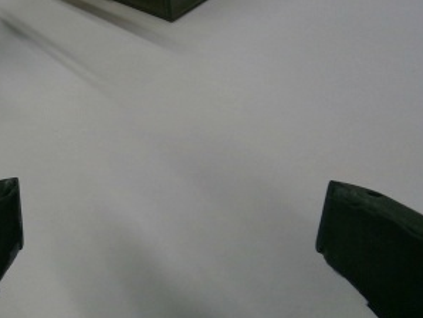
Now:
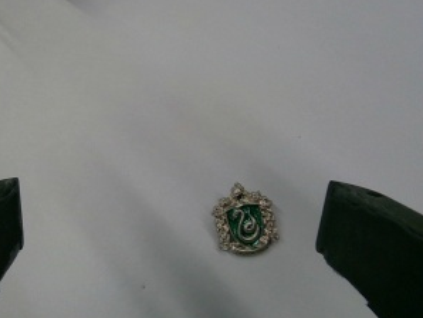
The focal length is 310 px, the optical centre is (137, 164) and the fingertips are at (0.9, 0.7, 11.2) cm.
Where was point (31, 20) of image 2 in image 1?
[116, 61]
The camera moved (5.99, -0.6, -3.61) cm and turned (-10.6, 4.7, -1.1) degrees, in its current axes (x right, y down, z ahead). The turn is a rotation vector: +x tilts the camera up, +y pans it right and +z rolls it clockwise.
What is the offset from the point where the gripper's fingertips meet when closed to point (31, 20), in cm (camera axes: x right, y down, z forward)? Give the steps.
In image 1: (116, 61)
Lens distortion: small
Corrected for the turn = (116, 61) rotated by (10.6, -4.7, 1.1) degrees = (90, -10)
Disparity in x = 90 - 31 = 59 px
Pixels from centre = 90 - 137 = -47 px
Depth = (focal length * move right - pixels from centre * move ahead) / disparity = (310 * 5.99 - (-47) * (-3.61)) / 59 = (1856.9 - 169.67) / 59 = 1687.23 / 59 = 28.6 cm
Right of the camera = (x - centre x) * depth / focal length = (31 - 137) * 28.6 / 310 = -9.8 cm
Down from the camera = (y - centre y) * depth / focal length = (20 - 164) * 28.6 / 310 = -13.3 cm
From the fingertips = (right, down, depth) - fingertips = (-9.8, -13.3, 28.6) - (0.9, 0.7, 11.2) = (-10.7, -14.0, 17.4) cm
Between the fingers? no
